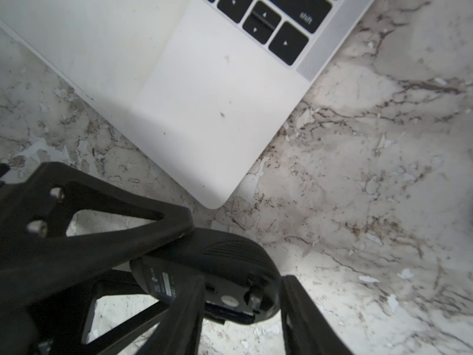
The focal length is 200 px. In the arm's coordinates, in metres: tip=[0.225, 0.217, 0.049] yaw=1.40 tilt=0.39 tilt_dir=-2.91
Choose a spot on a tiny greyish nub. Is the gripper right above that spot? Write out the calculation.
Tiny greyish nub: at (254, 299)
Going straight down, the gripper lands at: (240, 278)
Error right in the picture ≈ 0.007 m
Error up in the picture ≈ -0.010 m
Picture right, in the arm's axes = (cos(yaw), sin(yaw)) = (cos(1.40), sin(1.40)) = (0.170, 0.985)
Picture up, in the arm's axes = (-sin(yaw), cos(yaw)) = (-0.985, 0.170)
Move = error right × picture right + error up × picture up = 0.007 × (0.170, 0.985) + (-0.010) × (-0.985, 0.170) = (0.011, 0.005) m
Target = tip + move = (0.225, 0.217) + (0.011, 0.005) = (0.236, 0.222) m
Distance to move = √(0.011² + 0.005²) = 0.012 m
Lined up (within 0.02 m)? 0.012 < 0.02, so yes
